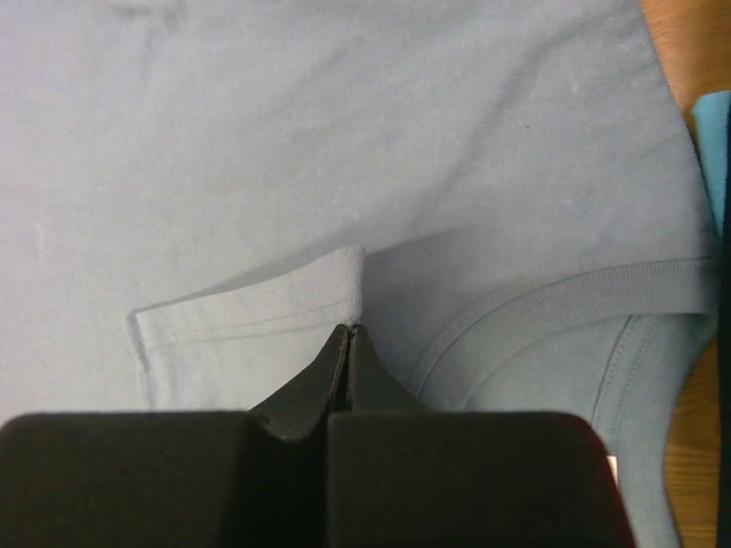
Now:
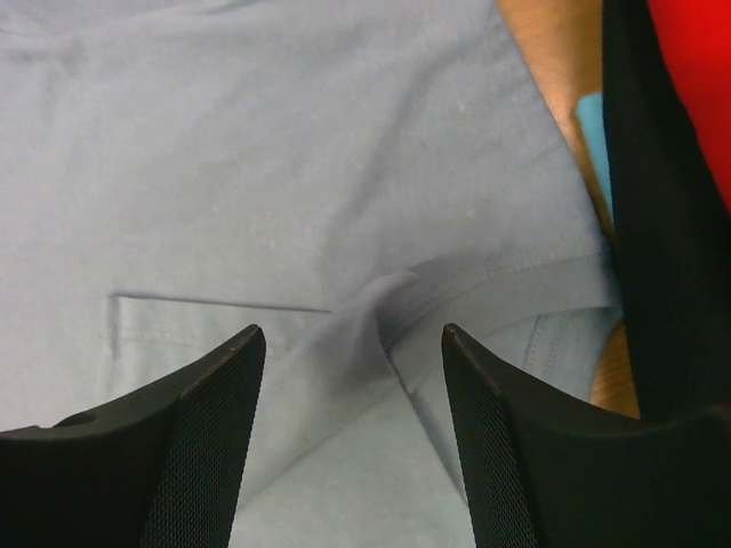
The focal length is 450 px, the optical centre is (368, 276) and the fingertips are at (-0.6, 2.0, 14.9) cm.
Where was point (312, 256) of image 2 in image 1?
[395, 232]
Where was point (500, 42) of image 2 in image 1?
[628, 21]
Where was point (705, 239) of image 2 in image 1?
out of view
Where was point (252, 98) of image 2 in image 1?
[352, 65]
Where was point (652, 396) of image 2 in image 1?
out of view
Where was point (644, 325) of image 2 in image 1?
out of view
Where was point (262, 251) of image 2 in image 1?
[344, 222]
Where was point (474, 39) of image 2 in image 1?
[599, 16]
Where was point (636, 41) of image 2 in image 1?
out of view
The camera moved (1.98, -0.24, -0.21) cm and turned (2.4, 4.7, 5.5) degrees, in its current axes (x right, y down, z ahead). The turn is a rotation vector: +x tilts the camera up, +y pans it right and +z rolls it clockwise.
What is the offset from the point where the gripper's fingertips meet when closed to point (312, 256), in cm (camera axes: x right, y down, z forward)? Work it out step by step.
Match in image 1: (395, 232)
Lens distortion: small
Corrected for the turn = (395, 232) rotated by (-2.4, -4.7, -5.5) degrees = (355, 250)
Disparity in x = 355 - 312 = 43 px
Pixels from centre = 355 - 368 = -13 px
Depth = (focal length * move right - pixels from centre * move ahead) / disparity = (450 * 1.98 - (-13) * (-0.21)) / 43 = (891 - 2.73) / 43 = 888.27 / 43 = 20.7 cm
Right of the camera = (x - centre x) * depth / focal length = (312 - 368) * 20.7 / 450 = -2.6 cm
Down from the camera = (y - centre y) * depth / focal length = (256 - 276) * 20.7 / 450 = -0.9 cm
From the fingertips = (right, down, depth) - fingertips = (-2.6, -0.9, 20.7) - (-0.6, 2.0, 14.9) = (-2.0, -2.9, 5.8) cm
If I closed now, would that point be between the fingertips? no
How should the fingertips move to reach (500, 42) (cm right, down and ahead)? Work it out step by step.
Match in image 1: (628, 21)
Lens distortion: small
Corrected for the turn = (628, 21) rotated by (-2.4, -4.7, -5.5) degrees = (553, 34)
Disparity in x = 553 - 500 = 53 px
Pixels from centre = 553 - 368 = 185 px
Depth = (focal length * move right - pixels from centre * move ahead) / disparity = (450 * 1.98 - 185 * (-0.21)) / 53 = (891 - (-38.85)) / 53 = 929.85 / 53 = 17.5 cm
Right of the camera = (x - centre x) * depth / focal length = (500 - 368) * 17.5 / 450 = 5.1 cm
Down from the camera = (y - centre y) * depth / focal length = (42 - 276) * 17.5 / 450 = -9.1 cm
From the fingertips = (right, down, depth) - fingertips = (5.1, -9.1, 17.5) - (-0.6, 2.0, 14.9) = (5.7, -11.1, 2.6) cm
If I closed now, would that point be between the fingertips? no
